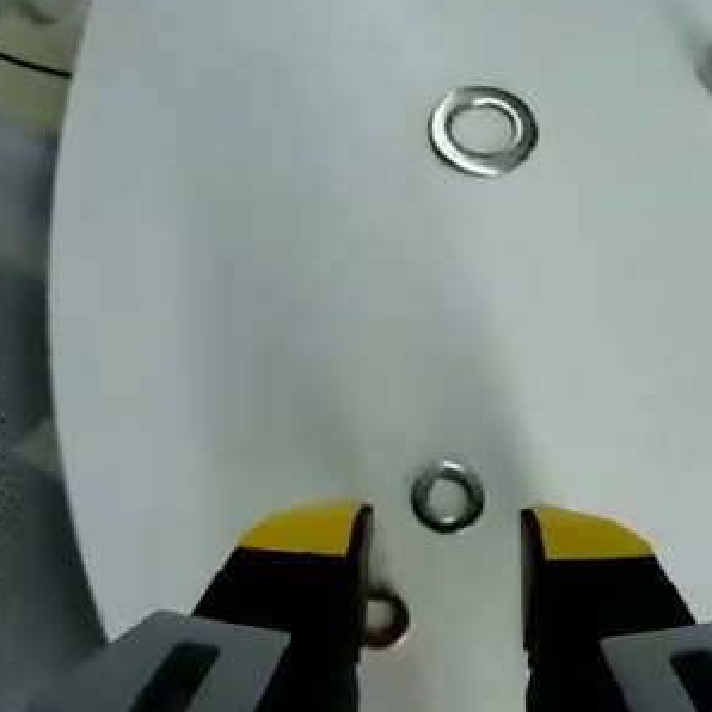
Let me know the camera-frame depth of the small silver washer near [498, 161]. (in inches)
It's roughly 6.1 inches from the lens.
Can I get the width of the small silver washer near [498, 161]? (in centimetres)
Something like 3.5 centimetres.
